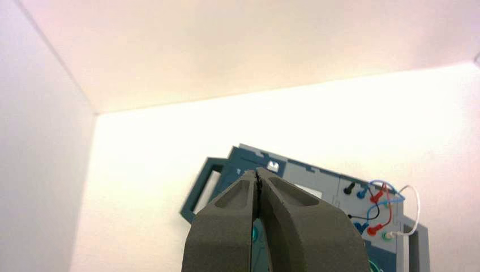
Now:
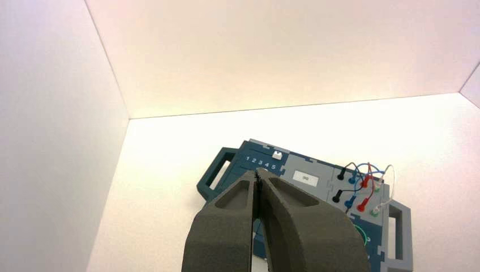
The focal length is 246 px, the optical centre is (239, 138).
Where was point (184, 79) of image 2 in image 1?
[155, 66]
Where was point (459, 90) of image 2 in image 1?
[474, 61]
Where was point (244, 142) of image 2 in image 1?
[234, 149]
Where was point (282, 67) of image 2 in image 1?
[274, 45]
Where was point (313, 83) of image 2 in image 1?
[312, 62]
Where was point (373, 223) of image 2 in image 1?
[386, 250]
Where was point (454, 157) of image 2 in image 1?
[467, 147]
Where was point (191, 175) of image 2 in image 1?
[173, 186]
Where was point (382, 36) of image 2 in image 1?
[397, 3]
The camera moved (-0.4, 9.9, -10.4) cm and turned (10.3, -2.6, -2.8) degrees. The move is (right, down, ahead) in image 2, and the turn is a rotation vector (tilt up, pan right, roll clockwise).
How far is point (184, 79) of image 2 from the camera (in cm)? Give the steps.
Same point in image 1: (155, 66)
Lens distortion: small
With the camera's turn undone = (155, 66) rotated by (-10.3, 2.6, 2.8) degrees = (172, 109)
Shift in y = 109 - 79 = 30 px
Pixels from centre = 109 - 138 = -29 px
Depth = (focal length · move down - pixels from centre · move ahead) / shift = (246 · 9.9 - (-29) · (-10.4)) / 30 = (2435.4 - 301.6) / 30 = 2133.8 / 30 = 71.1 cm
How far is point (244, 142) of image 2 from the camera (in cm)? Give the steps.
Same point in image 1: (234, 149)
Lens distortion: small
With the camera's turn undone = (234, 149) rotated by (-10.3, 2.6, 2.8) degrees = (244, 194)
Shift in y = 194 - 142 = 52 px
Pixels from centre = 194 - 138 = 56 px
Depth = (focal length · move down - pixels from centre · move ahead) / shift = (246 · 9.9 - 56 · (-10.4)) / 52 = (2435.4 - (-582.4)) / 52 = 3017.8 / 52 = 58.0 cm
